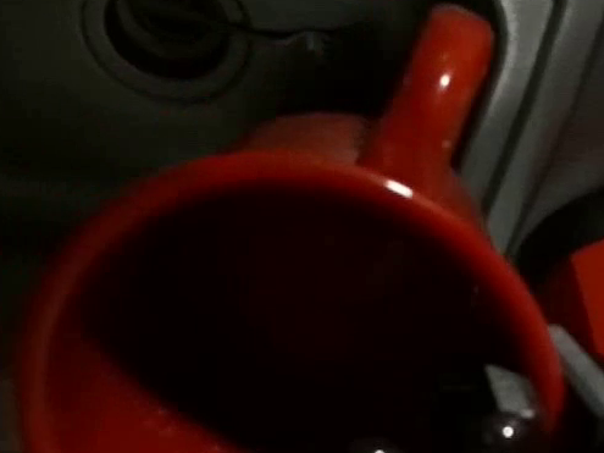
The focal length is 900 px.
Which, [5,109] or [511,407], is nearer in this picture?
[511,407]

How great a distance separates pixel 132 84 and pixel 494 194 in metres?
0.284

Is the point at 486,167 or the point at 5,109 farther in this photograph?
the point at 5,109

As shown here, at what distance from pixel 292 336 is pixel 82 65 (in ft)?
1.509

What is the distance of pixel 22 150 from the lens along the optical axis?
678 millimetres

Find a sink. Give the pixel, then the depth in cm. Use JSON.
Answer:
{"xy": [574, 39], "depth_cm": 39.1}

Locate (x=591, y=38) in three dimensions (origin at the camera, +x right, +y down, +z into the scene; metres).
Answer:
(0.127, -0.082, 0.391)

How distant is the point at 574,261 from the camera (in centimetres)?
45.6

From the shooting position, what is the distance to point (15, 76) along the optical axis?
0.631 meters

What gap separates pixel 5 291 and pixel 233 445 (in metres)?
0.502

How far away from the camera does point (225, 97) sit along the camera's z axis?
0.632 metres

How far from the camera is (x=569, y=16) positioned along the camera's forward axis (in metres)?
0.384

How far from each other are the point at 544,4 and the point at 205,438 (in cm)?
26.1

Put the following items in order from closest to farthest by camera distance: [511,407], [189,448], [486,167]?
[511,407] → [189,448] → [486,167]

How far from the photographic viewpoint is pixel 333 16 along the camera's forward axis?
0.562 meters

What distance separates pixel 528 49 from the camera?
1.307ft

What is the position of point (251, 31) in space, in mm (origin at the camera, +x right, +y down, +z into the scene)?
(-31, -124, 583)

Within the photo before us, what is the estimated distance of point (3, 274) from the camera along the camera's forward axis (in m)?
0.674
